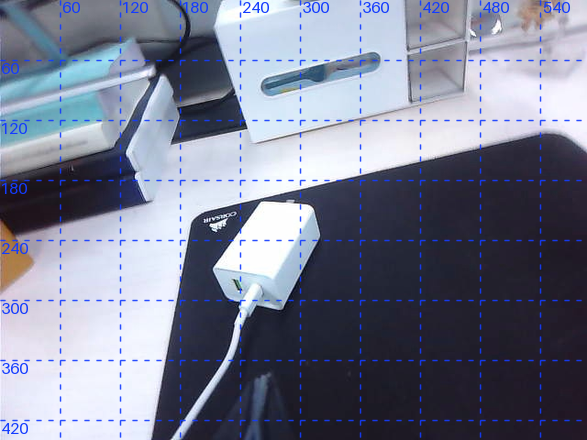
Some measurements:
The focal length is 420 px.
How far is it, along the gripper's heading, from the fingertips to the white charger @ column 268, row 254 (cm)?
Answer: 14.8
